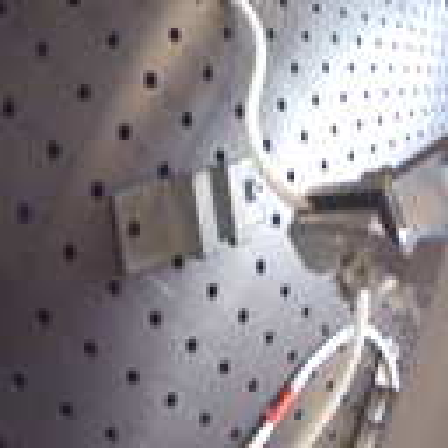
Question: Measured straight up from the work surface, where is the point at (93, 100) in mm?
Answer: roughly 0 millimetres

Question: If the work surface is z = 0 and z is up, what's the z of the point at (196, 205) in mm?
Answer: roughly 28 millimetres

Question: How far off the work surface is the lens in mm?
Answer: roughly 165 millimetres

